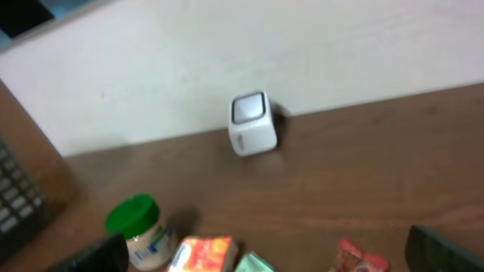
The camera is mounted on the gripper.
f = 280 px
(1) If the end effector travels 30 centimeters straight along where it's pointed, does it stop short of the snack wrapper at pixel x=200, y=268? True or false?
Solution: false
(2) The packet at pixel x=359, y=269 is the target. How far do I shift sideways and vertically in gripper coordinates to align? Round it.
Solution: It's 9 centimeters right and 14 centimeters down.
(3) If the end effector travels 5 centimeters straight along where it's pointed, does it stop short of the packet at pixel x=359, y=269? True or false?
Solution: true
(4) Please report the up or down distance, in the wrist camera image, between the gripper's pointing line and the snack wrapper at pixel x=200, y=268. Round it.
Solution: Move 17 centimeters down.
